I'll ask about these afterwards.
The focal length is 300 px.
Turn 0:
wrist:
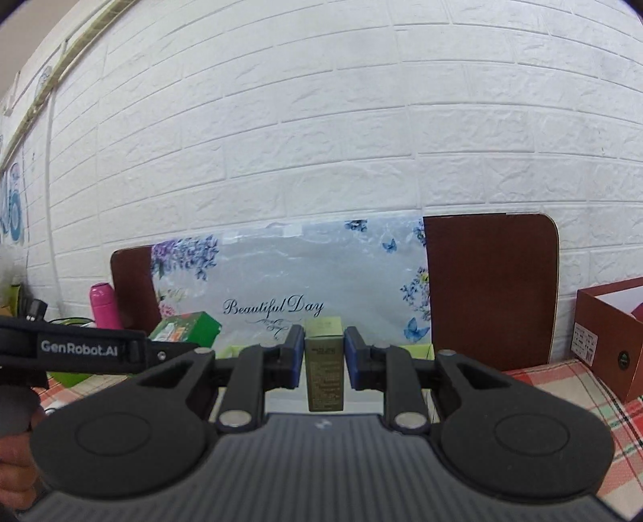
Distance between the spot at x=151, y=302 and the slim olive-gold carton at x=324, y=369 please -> Close to 21.1 inches.
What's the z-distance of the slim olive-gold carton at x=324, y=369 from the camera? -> Roughly 4.8 inches from the viewpoint.
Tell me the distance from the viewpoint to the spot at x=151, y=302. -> Roughly 20.8 inches.
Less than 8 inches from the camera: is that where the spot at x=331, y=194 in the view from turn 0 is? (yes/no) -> No
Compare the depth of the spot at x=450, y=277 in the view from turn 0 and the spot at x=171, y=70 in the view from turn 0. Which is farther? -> The spot at x=171, y=70 in the view from turn 0 is deeper.
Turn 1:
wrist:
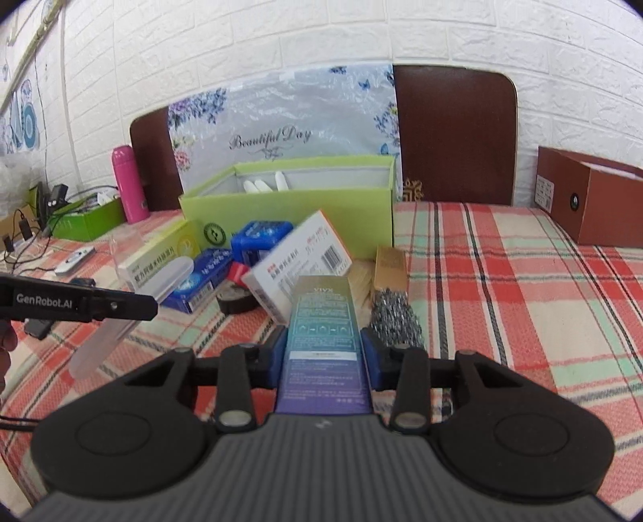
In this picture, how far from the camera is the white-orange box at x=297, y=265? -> 10.3 inches or so.
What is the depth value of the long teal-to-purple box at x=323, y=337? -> 4.6 inches or so.
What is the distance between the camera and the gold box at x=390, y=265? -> About 11.5 inches.
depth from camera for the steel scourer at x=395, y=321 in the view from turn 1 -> Approximately 8.2 inches.
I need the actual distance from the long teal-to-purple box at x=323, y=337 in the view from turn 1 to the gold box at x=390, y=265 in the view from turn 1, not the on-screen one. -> I'd say 7.4 inches.
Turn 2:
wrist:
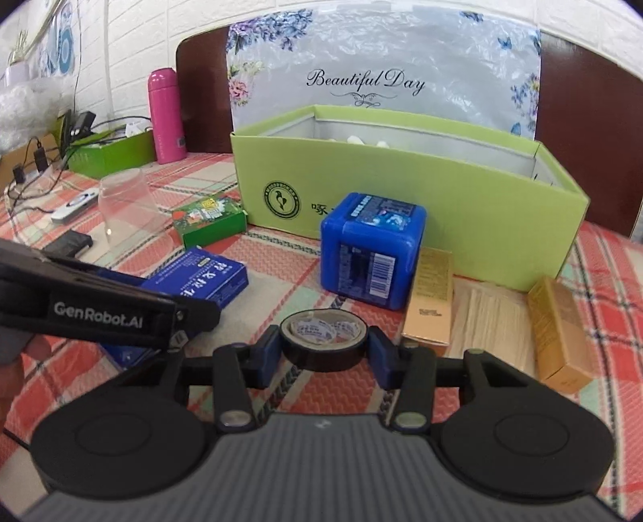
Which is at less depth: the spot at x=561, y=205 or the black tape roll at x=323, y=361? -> The black tape roll at x=323, y=361 is closer to the camera.
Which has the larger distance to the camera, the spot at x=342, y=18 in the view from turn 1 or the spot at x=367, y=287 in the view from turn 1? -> The spot at x=342, y=18 in the view from turn 1, I'd say.
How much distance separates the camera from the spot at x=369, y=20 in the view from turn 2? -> About 11.9 inches.
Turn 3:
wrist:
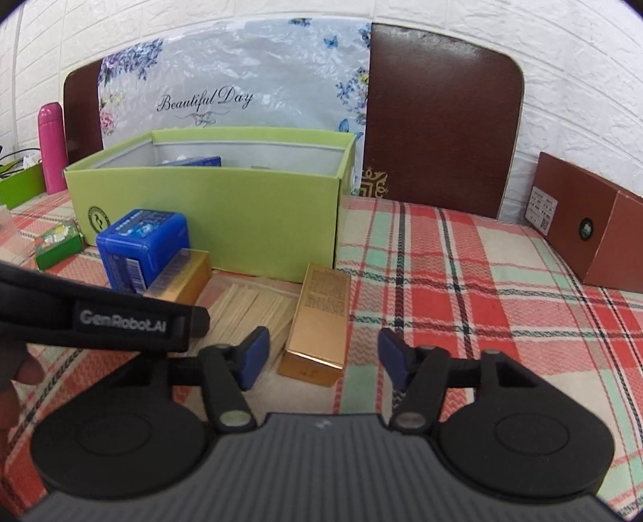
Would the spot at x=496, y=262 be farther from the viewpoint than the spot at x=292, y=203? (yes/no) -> Yes
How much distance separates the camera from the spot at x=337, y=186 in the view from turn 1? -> Approximately 18.3 inches.
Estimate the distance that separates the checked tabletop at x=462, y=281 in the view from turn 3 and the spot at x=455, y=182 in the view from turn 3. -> Looks like 7.5 inches.
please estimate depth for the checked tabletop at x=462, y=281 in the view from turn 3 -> Looks like 9.5 inches.
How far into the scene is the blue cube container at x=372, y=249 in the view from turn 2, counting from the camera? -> Around 6.6 inches.
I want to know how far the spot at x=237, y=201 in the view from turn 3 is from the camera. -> Around 7.8 inches.
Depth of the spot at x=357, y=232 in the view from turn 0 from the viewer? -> I'd say 16.2 inches.
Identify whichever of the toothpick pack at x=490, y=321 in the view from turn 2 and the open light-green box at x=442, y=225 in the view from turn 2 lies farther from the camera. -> The more distant is the open light-green box.
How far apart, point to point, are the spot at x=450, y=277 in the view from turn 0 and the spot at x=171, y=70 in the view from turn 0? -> Approximately 25.4 inches.
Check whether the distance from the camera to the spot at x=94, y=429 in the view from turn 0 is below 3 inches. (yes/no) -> Yes
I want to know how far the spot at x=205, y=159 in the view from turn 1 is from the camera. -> 22.8 inches from the camera.
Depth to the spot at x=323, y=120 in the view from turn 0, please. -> Approximately 16.4 inches.
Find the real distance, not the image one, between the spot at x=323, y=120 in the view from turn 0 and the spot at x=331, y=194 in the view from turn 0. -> Just about 4.6 inches.
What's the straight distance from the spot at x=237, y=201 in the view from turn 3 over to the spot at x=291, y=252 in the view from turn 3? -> roughly 2.1 inches
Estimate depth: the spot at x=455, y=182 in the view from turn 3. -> 14.6 inches from the camera.
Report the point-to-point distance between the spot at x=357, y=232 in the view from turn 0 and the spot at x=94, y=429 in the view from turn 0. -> The distance is about 15.4 inches.
